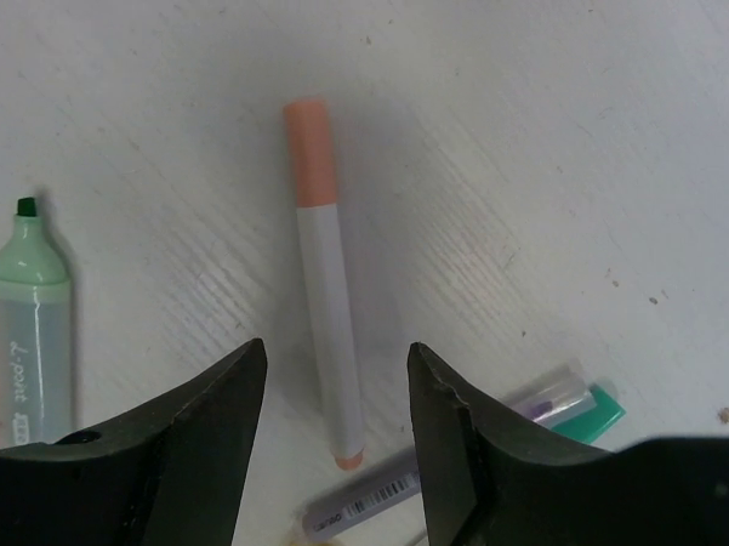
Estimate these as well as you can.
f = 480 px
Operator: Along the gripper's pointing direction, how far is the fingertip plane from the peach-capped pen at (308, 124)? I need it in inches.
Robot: Roughly 1.9in
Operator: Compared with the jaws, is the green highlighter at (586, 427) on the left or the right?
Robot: Right
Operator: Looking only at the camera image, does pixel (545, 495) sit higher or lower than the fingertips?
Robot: Lower
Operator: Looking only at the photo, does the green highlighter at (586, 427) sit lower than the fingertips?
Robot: Yes
